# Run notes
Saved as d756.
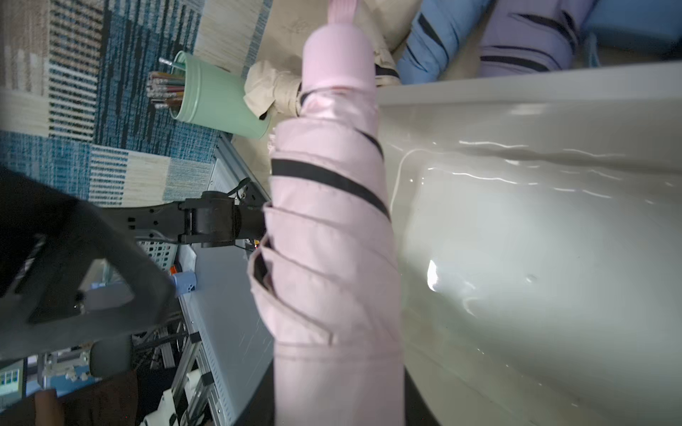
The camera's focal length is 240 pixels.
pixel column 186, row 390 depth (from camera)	0.770 meters.
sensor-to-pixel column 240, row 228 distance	0.439 meters.
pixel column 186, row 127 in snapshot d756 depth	0.611 meters.
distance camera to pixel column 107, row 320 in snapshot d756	0.094 meters.
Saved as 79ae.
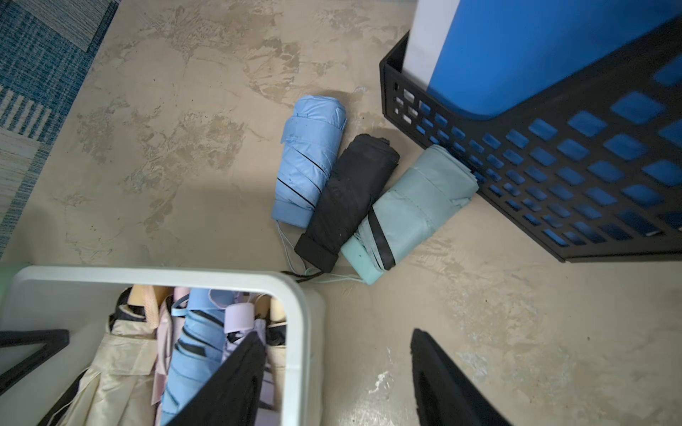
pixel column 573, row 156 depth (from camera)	0.158 meters.
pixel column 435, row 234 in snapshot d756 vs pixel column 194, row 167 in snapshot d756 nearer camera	Pixel column 435, row 234 in snapshot d756.
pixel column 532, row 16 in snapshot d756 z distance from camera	0.185 meters.
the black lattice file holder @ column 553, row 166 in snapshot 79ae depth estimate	0.174 meters.
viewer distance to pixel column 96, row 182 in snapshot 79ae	0.434 meters.
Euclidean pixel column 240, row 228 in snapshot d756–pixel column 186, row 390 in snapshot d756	0.682 meters.
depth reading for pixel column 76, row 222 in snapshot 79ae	0.427 meters.
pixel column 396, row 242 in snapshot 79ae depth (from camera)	0.258 meters.
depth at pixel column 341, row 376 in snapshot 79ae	0.277 meters.
